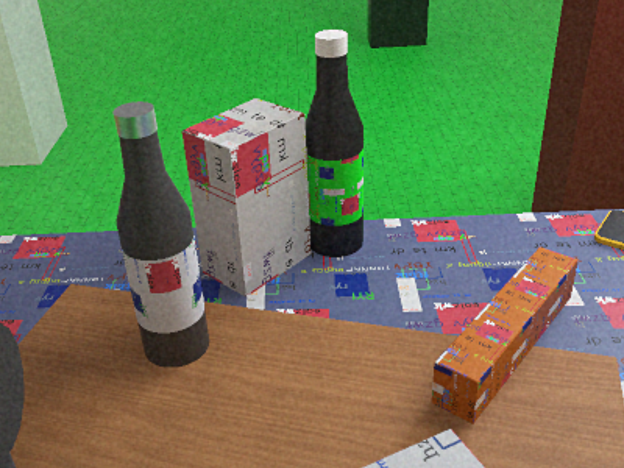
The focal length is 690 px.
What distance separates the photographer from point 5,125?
7.517 feet

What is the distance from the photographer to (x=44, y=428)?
1.801ft

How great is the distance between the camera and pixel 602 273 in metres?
0.699

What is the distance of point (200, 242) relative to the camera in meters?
0.698

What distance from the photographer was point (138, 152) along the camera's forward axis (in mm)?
506

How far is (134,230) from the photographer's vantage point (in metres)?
0.529

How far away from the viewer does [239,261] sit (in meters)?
0.663

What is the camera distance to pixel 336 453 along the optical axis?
522 mm
